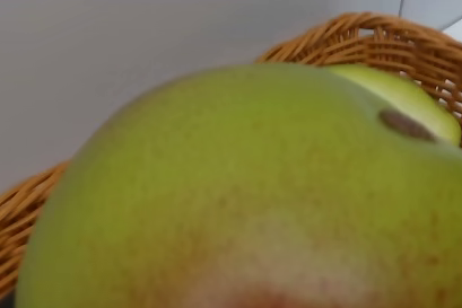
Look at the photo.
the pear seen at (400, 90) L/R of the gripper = right
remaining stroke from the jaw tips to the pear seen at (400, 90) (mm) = 166
